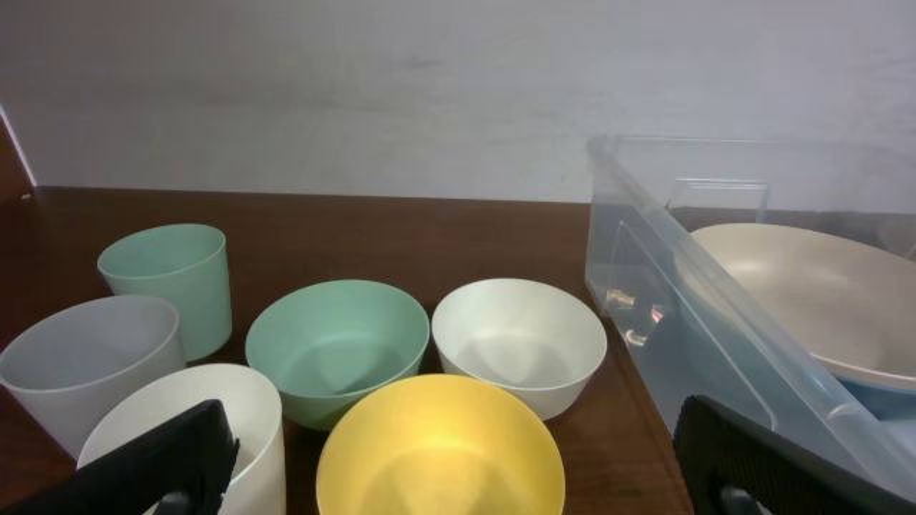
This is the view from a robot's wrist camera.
To bring the white cup at (100, 349) to the white bowl at (520, 336), is the motion to the right or to the left in the image? Answer: right
Is the claw currently positioned left of the yellow bowl at (440, 449)? (yes/no) Answer: No
Would the fingertips end up beyond the yellow bowl at (440, 449) if the gripper moved forward exactly 0.21 meters? (yes/no) Answer: Yes
Is the white cup at (100, 349) down or up from the yellow bowl at (440, 449) as it appears in the image? Answer: up
Will the fingertips stop short of the white cup at (100, 349) if the gripper is pushed forward 0.22 meters? (yes/no) Answer: No
In the image, is the white bowl at (520, 336) down or up with respect to the yellow bowl at (440, 449)? Answer: up
